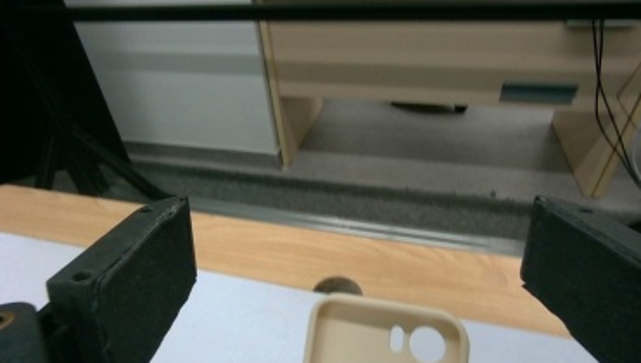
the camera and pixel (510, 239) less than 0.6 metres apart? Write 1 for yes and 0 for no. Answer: 0
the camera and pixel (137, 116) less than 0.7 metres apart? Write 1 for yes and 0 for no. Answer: 0
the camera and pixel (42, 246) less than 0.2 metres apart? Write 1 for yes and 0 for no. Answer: 0
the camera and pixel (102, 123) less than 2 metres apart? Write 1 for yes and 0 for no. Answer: 1
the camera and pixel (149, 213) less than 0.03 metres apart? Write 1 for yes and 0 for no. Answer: 0
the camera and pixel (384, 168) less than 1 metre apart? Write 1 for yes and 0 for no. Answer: 0
